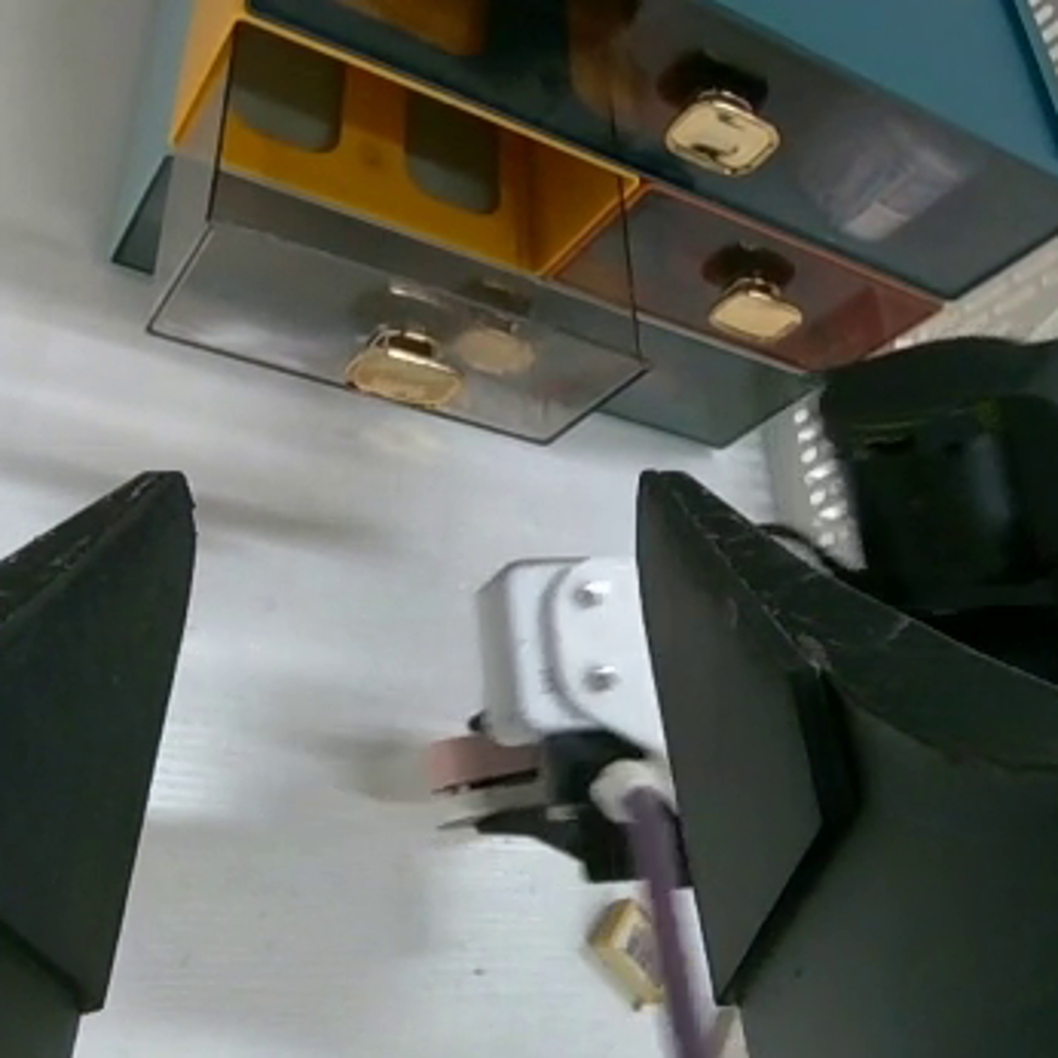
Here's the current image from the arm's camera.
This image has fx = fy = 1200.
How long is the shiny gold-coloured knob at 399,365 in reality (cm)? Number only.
3.6
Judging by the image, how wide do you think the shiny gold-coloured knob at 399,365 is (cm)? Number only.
2.4
